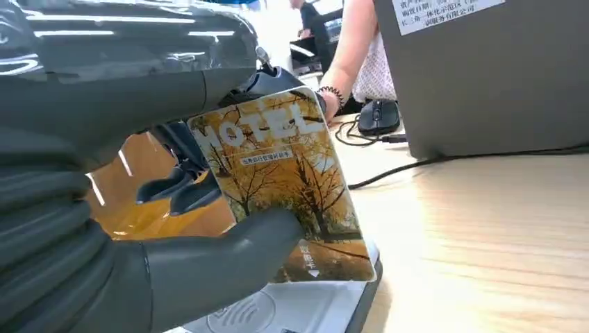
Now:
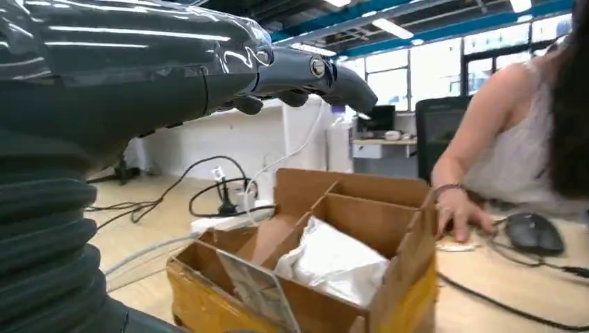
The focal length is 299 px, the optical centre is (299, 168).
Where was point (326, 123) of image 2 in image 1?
hidden
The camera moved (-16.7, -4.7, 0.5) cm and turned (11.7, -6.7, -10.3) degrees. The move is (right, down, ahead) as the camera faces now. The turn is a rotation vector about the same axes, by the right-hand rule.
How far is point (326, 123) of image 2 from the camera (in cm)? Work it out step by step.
Match in image 1: hidden, so can't triangulate
Depth by eye: about 58.9 cm
